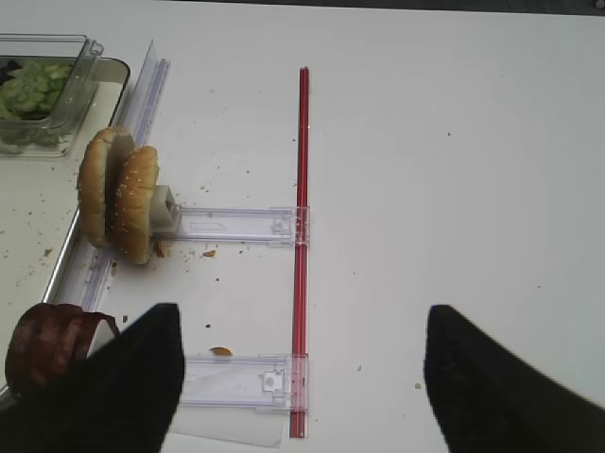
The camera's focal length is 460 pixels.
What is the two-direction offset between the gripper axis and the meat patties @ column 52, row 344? The sideways and vertical offset from the gripper's axis to the meat patties @ column 52, row 344 is 0.146 meters left and 0.097 meters down.
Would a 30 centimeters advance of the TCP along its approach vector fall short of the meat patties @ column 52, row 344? no
